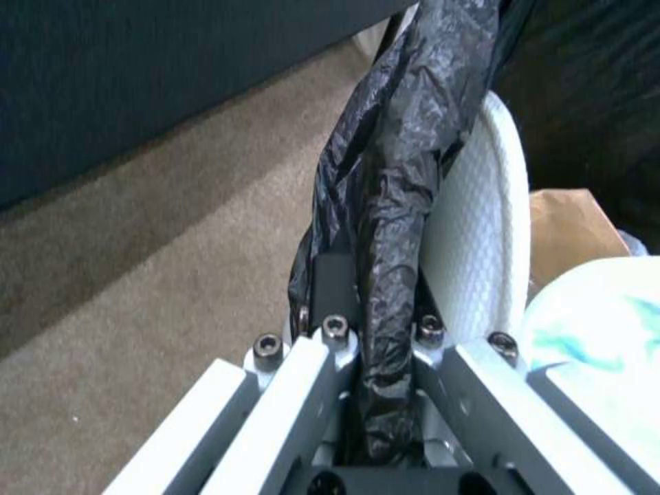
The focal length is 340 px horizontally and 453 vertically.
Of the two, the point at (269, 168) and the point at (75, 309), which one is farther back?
The point at (269, 168).
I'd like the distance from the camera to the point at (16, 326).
392 millimeters.
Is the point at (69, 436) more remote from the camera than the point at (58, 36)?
Yes.
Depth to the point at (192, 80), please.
326 millimeters.
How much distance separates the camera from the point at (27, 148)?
242 millimeters.
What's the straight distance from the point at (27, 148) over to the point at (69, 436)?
257 millimeters.
